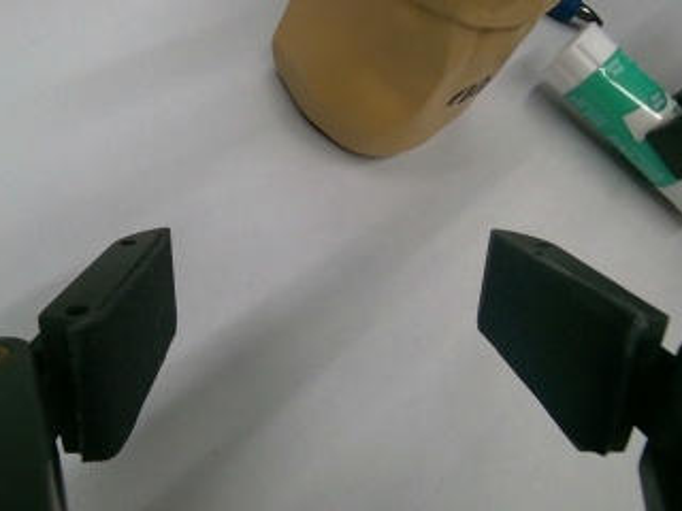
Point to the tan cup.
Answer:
(391, 73)

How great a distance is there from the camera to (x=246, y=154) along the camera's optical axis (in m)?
0.156

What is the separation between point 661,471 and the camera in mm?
65

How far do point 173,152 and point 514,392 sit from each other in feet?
0.453

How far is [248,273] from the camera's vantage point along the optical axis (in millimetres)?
141

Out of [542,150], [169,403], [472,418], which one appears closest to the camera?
[169,403]

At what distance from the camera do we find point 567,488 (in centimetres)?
15.3

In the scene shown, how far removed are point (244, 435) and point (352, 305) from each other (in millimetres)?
52

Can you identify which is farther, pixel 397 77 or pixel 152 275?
pixel 397 77

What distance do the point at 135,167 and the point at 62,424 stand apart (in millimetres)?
95

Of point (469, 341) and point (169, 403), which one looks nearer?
point (169, 403)

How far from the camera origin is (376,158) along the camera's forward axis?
175mm

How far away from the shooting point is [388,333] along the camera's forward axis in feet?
0.495

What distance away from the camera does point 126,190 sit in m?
0.137

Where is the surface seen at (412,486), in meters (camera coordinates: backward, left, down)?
(-0.136, -0.020, 0.067)

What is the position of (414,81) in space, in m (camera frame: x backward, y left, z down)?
(-0.138, -0.021, -0.051)

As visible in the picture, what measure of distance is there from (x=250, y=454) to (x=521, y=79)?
197 millimetres

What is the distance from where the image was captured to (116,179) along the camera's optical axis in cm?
13.7
